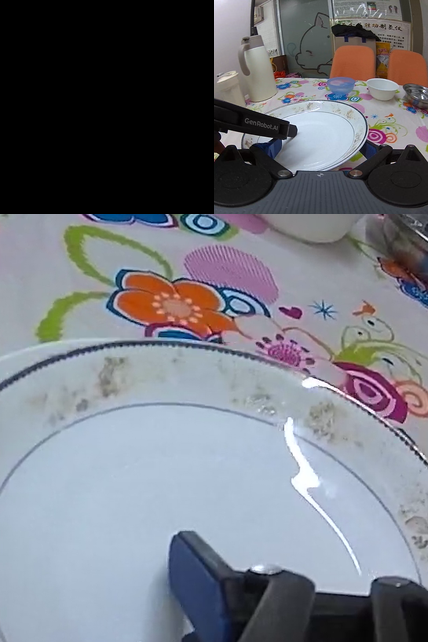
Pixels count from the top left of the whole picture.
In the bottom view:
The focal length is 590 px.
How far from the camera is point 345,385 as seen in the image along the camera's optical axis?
1.048 ft

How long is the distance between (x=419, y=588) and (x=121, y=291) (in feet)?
0.812

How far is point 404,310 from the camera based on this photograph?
1.398ft

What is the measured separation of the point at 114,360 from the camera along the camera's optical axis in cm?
19.0

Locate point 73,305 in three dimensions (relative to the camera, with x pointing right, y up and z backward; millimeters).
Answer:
(-70, 63, -285)

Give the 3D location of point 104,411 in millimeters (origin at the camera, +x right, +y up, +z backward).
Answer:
(-35, 5, -186)

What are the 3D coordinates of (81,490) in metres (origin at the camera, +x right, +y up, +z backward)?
(-0.038, -0.019, -0.168)

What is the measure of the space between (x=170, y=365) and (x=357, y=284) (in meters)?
0.273

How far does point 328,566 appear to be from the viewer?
0.187 m

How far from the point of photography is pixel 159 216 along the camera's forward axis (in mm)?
390

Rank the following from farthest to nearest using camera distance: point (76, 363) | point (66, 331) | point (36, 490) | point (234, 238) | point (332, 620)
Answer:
1. point (234, 238)
2. point (66, 331)
3. point (76, 363)
4. point (36, 490)
5. point (332, 620)

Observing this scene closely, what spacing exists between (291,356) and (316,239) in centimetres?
15.8

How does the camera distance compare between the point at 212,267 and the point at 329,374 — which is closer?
the point at 329,374

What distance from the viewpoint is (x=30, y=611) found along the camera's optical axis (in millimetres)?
137

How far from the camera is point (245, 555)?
178 mm

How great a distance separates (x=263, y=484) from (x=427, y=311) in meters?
0.312

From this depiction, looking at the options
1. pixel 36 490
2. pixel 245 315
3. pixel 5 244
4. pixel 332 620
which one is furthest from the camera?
pixel 245 315

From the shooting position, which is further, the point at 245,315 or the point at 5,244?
the point at 245,315

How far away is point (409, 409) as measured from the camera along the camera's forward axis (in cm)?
33.2

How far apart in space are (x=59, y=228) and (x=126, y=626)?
0.264 meters

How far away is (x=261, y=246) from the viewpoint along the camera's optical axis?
0.410m

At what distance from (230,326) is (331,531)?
0.158 metres
